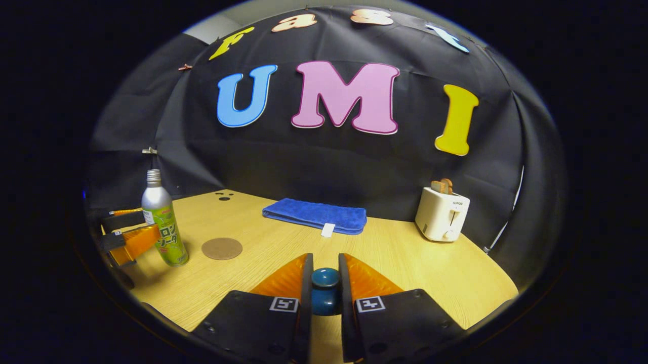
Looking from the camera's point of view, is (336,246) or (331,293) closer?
(331,293)

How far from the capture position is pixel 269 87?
1.732 ft

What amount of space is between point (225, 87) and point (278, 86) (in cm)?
30.8

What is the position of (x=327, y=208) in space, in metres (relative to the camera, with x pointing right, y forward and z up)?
(0.011, 0.648, -0.098)

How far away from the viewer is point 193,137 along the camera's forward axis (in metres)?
0.695

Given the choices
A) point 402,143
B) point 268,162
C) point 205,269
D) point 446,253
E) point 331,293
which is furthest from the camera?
point 268,162

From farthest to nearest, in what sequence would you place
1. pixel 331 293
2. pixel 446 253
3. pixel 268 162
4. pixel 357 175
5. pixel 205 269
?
pixel 268 162 > pixel 357 175 > pixel 446 253 > pixel 205 269 > pixel 331 293

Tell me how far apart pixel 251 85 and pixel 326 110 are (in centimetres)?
37.0

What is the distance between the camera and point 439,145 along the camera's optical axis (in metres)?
0.468

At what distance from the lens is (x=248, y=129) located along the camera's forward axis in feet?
2.027

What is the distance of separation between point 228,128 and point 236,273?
709 millimetres

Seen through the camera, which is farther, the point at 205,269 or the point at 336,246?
the point at 336,246

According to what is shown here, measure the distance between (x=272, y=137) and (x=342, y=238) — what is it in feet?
1.689

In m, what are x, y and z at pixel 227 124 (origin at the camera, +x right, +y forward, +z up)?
(-0.459, 0.607, 0.333)

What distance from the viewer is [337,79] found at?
473mm

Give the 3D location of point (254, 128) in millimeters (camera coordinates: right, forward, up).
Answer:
(-303, 613, 287)

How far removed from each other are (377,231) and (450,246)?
0.880 ft

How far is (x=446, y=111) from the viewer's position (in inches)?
15.76

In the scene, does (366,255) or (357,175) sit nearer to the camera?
(366,255)

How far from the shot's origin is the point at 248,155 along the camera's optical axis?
2.200 ft

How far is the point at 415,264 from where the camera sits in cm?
30.3

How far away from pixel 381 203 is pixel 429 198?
20.0cm

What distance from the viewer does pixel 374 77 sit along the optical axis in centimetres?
43.6
